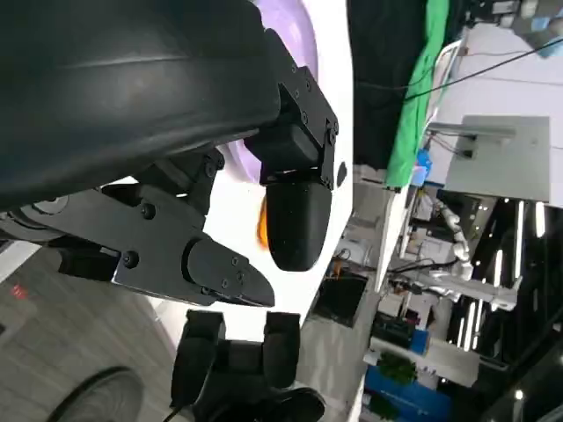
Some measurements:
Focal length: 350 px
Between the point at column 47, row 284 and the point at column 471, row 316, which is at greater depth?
The point at column 471, row 316.
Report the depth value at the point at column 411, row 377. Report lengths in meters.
4.9 meters.
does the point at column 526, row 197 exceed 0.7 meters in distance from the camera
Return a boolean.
True
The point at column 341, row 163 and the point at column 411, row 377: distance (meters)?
5.1 meters.
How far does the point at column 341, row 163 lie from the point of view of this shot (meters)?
0.7 meters.
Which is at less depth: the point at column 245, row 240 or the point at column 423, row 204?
The point at column 245, row 240.
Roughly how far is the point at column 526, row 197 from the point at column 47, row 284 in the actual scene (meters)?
1.6 meters.
